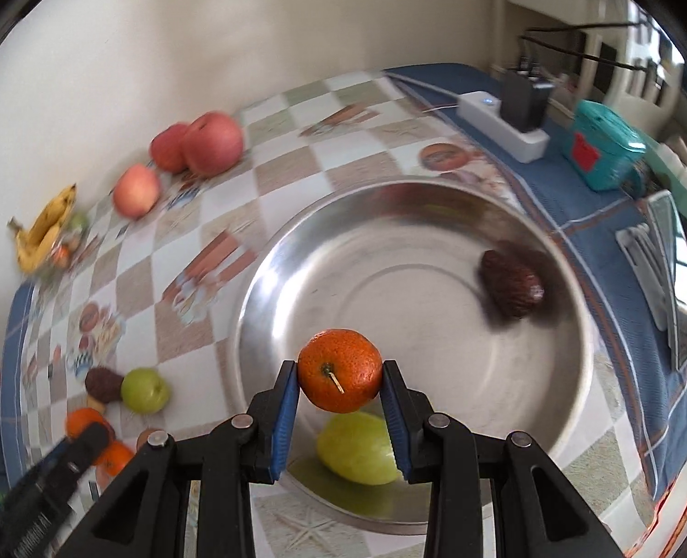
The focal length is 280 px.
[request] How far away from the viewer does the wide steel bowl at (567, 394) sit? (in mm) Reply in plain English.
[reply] The wide steel bowl at (567, 394) is at a depth of 122 mm.
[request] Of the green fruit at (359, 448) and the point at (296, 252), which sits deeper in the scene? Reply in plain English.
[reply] Of the green fruit at (359, 448) and the point at (296, 252), the more remote from the camera is the point at (296, 252).
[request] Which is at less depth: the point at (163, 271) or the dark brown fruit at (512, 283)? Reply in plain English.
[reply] When the point at (163, 271) and the dark brown fruit at (512, 283) are compared by distance to the camera, the closer is the dark brown fruit at (512, 283).
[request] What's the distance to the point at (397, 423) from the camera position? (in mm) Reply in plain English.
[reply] Relative to the camera, the point at (397, 423) sits at a depth of 83 mm.
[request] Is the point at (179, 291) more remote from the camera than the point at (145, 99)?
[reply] No
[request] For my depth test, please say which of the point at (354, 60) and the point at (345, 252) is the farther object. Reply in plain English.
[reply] Of the two, the point at (354, 60) and the point at (345, 252), the farther is the point at (354, 60).
